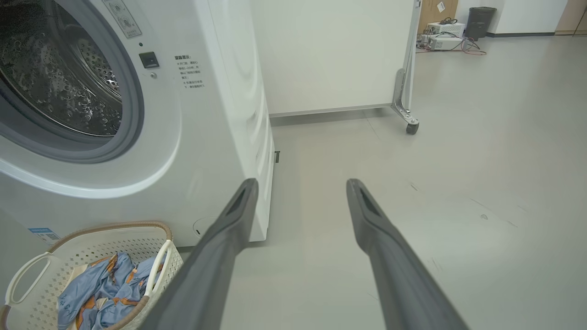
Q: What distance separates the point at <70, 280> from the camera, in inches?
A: 18.7
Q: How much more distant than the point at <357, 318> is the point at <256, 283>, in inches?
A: 3.0
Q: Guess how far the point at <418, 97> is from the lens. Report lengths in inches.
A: 48.8
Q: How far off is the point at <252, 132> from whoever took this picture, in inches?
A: 20.2
